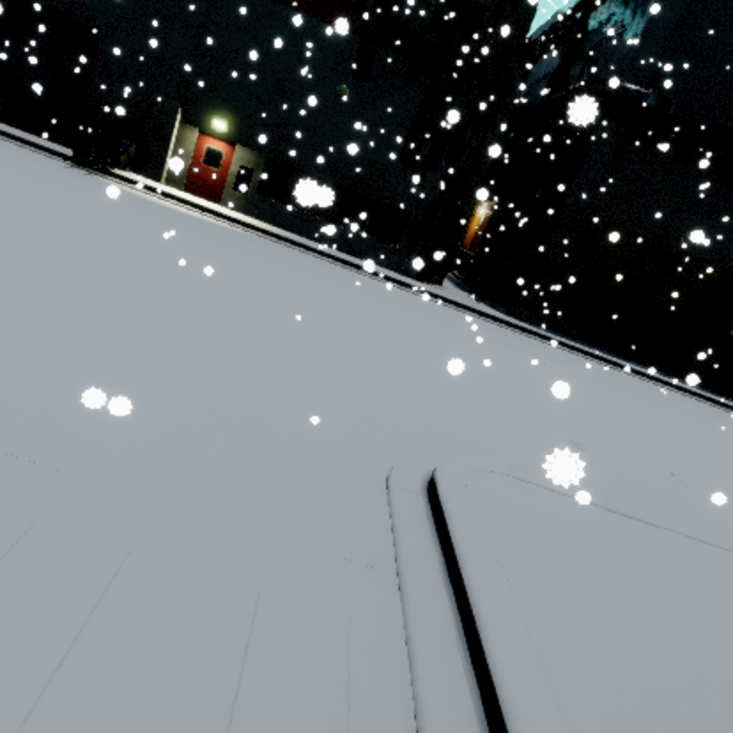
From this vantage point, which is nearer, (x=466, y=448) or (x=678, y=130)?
(x=466, y=448)

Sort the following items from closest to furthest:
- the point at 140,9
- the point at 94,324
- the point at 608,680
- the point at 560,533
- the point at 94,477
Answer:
the point at 608,680, the point at 94,477, the point at 560,533, the point at 94,324, the point at 140,9

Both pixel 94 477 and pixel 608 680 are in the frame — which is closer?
pixel 608 680

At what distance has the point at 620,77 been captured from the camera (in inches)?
857

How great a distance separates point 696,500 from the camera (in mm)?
9089

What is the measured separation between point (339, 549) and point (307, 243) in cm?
1823

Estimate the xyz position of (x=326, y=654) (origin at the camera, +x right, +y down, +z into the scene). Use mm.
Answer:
(-229, 1658, 3218)

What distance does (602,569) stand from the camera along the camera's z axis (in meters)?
4.91

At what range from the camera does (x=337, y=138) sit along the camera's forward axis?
2204 cm

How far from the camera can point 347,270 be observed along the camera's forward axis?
20564 millimetres

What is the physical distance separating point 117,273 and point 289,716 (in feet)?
26.1

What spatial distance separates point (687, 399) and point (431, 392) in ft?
55.1

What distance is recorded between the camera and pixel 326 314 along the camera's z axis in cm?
1203

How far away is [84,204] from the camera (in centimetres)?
1362

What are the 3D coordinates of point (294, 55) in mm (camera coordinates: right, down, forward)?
(-2654, -11463, 21199)

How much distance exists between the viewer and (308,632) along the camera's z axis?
332 cm

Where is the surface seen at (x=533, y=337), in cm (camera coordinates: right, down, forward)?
(635, -108, 2161)

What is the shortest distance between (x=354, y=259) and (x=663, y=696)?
19926 mm

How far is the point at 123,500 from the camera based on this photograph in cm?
383

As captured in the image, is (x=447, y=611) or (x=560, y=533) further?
(x=560, y=533)

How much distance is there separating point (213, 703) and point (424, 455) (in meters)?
4.02

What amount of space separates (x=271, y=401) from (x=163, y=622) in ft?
11.7

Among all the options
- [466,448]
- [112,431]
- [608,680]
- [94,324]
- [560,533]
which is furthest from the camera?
[466,448]
